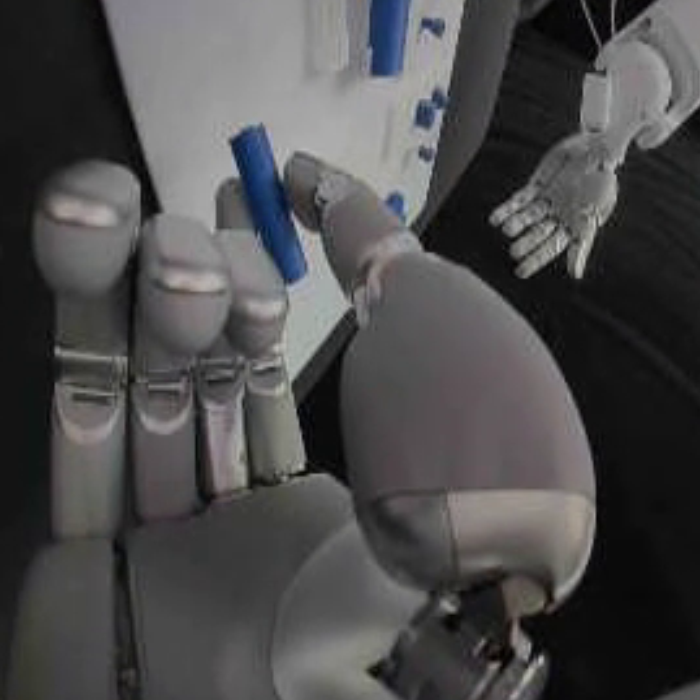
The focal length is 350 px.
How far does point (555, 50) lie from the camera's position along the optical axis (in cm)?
208.5

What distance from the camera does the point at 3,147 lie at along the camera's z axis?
0.226 feet

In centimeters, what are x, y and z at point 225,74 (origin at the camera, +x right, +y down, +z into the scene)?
(-5.6, -10.0, 13.1)

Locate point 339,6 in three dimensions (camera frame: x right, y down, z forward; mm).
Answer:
(-2, -151, 155)

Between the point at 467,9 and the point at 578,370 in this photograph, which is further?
the point at 578,370

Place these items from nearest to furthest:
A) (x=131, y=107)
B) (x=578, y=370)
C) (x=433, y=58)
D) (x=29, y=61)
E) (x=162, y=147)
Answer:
(x=29, y=61) → (x=131, y=107) → (x=162, y=147) → (x=433, y=58) → (x=578, y=370)

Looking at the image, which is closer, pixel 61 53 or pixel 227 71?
pixel 61 53

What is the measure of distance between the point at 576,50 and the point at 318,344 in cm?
328.0

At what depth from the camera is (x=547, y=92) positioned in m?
1.702

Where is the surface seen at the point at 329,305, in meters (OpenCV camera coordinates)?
(-0.021, -0.037, 0.362)

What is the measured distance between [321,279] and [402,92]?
15.7 centimetres

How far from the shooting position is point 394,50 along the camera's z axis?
18.4cm

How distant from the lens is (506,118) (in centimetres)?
149.4

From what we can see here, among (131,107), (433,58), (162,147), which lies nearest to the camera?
(131,107)

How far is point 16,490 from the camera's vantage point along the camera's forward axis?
0.134m

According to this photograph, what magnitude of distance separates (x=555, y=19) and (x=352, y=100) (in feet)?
11.010

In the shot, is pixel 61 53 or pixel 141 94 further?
pixel 141 94

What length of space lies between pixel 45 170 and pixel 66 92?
0.025 metres

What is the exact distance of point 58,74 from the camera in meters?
0.074

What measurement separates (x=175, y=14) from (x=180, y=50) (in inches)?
0.51

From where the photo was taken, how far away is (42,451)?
0.472 feet

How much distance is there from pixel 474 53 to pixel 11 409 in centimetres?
59.3

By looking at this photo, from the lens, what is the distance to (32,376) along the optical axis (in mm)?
119
